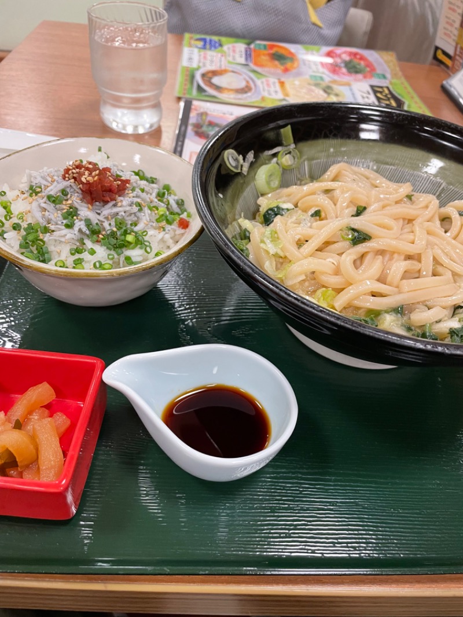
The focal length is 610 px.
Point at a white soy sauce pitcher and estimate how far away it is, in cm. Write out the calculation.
Location: (197, 373)
Edge pixels: (104, 371), (293, 425)
Apparent size = √((293 - 104)² + (425 - 371)²) = 197 px
True size ≈ 9.9 cm
Distance = focal length × true size / apparent size = 610 × 9.9 / 197 = 30.7 cm
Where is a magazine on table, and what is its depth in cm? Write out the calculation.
Location: (289, 74)
Edge pixels: (180, 65), (408, 83)
Apparent size = √((408 - 180)² + (83 - 65)²) = 229 px
True size ≈ 25.0 cm
Distance = focal length × true size / apparent size = 610 × 25.0 / 229 = 66.6 cm
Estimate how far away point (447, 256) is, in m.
0.35
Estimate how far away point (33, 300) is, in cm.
35.7
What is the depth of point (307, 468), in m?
0.30
